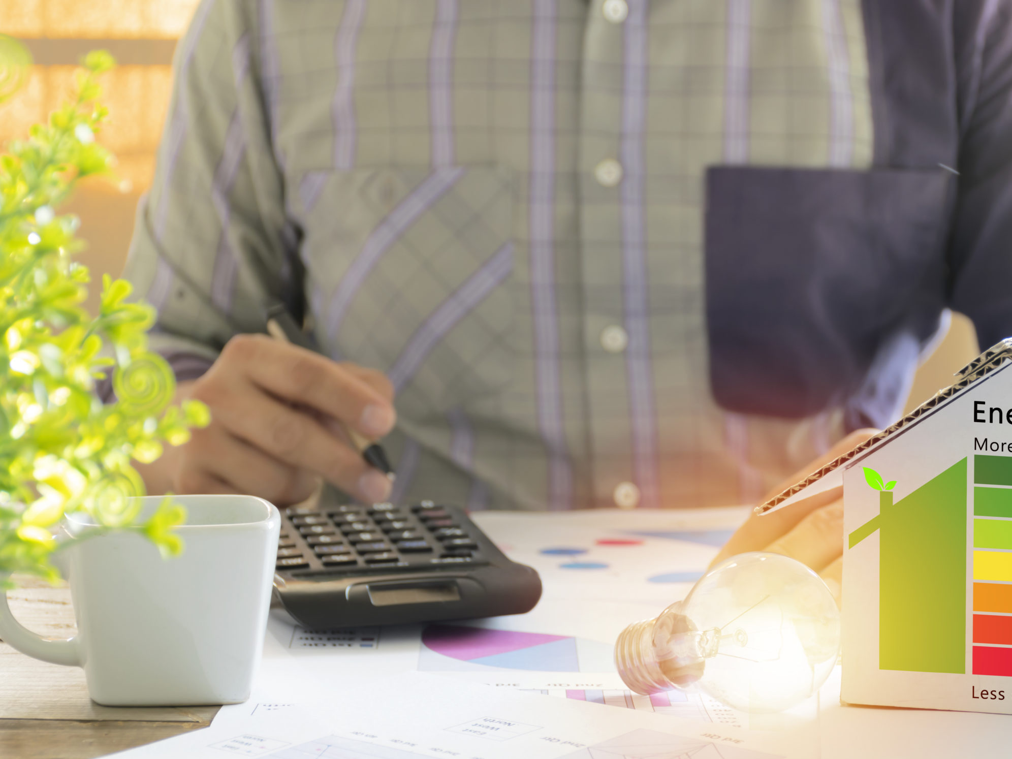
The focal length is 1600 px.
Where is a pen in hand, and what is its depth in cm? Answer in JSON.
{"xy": [298, 338], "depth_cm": 94.9}
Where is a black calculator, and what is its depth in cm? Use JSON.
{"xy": [396, 566], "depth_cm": 63.7}
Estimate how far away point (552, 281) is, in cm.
95.2
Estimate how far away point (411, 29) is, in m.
0.954
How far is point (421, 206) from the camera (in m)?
0.957
